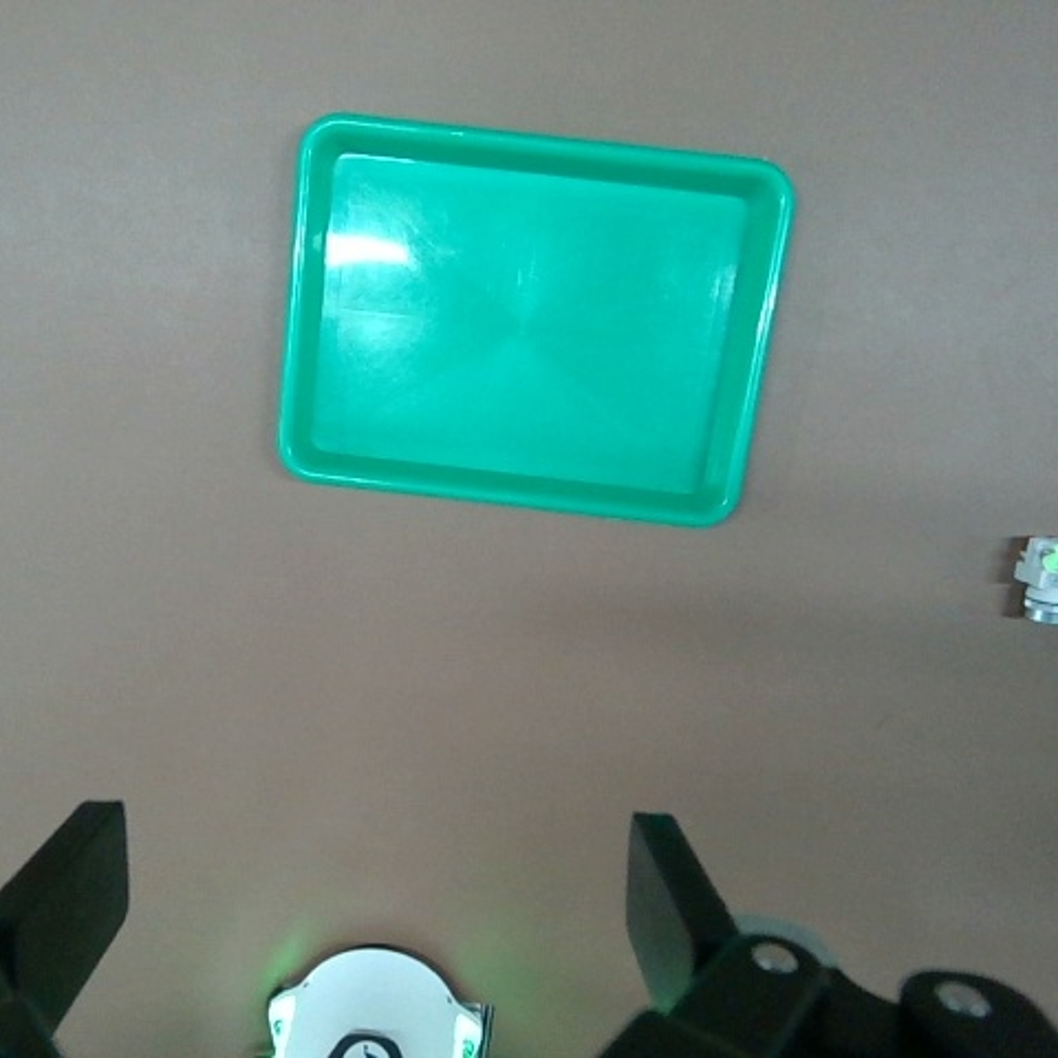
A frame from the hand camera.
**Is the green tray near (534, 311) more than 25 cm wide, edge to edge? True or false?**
True.

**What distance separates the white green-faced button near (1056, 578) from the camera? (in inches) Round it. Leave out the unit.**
24

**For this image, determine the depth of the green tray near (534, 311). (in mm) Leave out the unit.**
617

